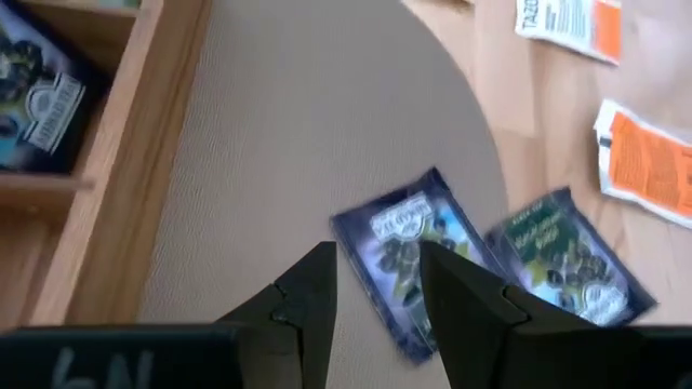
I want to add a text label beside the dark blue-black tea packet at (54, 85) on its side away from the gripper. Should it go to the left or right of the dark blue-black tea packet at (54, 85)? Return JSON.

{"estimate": "left"}

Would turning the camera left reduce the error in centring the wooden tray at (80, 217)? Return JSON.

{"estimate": "yes"}

